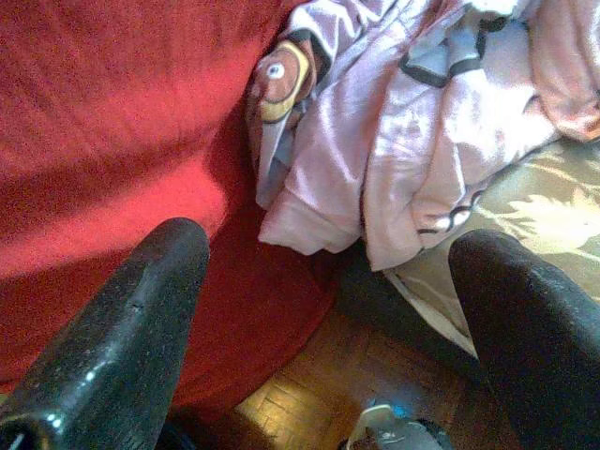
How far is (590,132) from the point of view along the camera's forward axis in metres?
0.313

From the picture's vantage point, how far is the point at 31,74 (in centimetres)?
11.0

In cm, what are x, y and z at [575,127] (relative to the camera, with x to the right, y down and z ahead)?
(23.3, -8.3, 31.5)

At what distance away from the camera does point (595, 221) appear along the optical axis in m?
0.314

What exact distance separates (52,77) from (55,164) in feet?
0.111

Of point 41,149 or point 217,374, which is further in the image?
point 217,374

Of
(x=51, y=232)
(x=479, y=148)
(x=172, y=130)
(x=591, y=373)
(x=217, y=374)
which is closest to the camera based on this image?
(x=591, y=373)

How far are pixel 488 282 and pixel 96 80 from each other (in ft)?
0.450

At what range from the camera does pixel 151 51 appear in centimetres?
14.6

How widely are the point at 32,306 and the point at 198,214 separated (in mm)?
120

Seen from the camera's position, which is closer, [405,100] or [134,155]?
[134,155]

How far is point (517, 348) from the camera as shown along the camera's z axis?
7.4cm

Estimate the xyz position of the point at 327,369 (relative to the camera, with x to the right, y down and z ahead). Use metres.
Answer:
(0.050, 0.260, 0.681)

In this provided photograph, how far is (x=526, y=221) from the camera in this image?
1.050 ft

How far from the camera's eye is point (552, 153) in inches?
13.09

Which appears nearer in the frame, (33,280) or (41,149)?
(41,149)

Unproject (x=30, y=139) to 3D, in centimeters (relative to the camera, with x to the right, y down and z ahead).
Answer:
(-8.7, -2.8, 12.2)

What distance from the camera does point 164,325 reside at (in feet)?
0.235

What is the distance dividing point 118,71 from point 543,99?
332 mm

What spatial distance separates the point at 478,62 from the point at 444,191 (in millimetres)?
101

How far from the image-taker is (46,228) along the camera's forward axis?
0.153 metres

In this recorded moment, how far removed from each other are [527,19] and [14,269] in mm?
410

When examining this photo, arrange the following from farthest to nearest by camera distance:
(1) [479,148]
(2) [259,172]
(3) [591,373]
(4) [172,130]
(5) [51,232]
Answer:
(2) [259,172]
(1) [479,148]
(4) [172,130]
(5) [51,232]
(3) [591,373]
